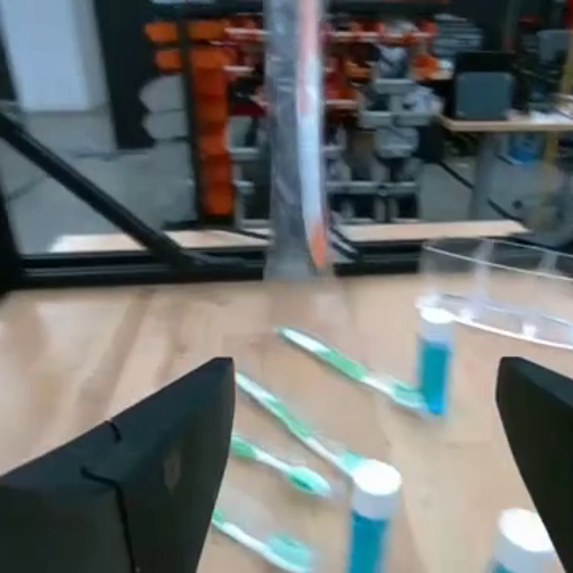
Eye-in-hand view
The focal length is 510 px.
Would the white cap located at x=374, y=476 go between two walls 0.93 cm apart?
Nope
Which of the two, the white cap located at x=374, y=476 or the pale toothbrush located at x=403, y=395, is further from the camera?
The pale toothbrush
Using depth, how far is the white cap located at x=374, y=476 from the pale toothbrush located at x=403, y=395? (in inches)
About 7.5 in
